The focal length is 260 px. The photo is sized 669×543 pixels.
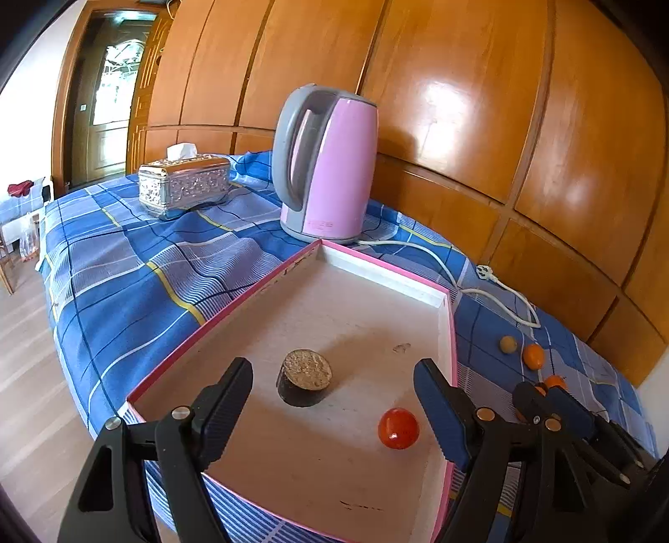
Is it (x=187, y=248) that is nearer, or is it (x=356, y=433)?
(x=356, y=433)

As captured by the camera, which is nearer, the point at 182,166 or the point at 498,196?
the point at 182,166

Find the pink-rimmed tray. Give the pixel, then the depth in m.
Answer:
(443, 309), 0.288 m

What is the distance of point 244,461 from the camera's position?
0.400 ft

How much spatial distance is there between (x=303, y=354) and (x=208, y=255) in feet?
0.711

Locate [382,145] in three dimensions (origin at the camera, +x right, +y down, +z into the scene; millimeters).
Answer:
(110, -317, 489)

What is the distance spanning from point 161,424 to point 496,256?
23.14 inches

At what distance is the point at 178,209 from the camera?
1.274 feet

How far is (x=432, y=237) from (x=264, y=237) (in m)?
0.341

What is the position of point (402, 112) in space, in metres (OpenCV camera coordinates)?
(0.150, -0.378, 0.434)

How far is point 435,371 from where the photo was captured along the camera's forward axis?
0.324 ft

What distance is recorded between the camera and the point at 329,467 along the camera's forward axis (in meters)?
0.132

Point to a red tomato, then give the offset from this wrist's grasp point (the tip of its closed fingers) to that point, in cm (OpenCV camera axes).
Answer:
[398,428], offset (4.2, 5.3, 1.2)

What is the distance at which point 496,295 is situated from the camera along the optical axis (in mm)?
399

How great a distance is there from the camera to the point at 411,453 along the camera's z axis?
5.86 inches

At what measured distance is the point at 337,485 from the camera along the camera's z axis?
0.122 m

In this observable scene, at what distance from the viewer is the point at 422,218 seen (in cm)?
51.5

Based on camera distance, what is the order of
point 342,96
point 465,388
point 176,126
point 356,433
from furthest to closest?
point 176,126 → point 342,96 → point 465,388 → point 356,433

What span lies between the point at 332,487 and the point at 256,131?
0.792m

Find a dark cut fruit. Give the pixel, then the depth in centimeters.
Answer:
(304, 377), 15.9 centimeters
